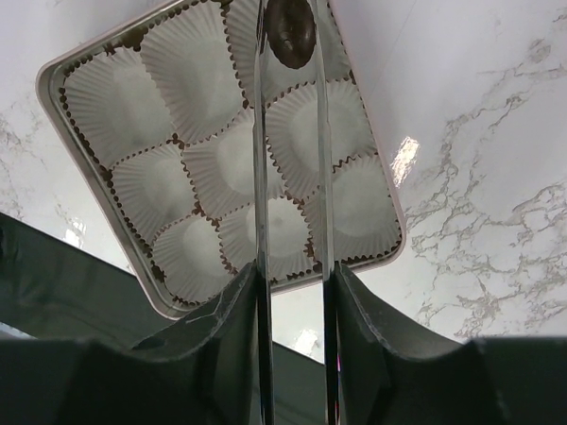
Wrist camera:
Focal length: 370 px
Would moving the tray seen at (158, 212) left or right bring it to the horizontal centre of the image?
Right
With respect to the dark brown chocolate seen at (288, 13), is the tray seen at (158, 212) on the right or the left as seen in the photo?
Left
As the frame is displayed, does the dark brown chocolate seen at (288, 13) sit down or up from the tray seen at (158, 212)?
Up
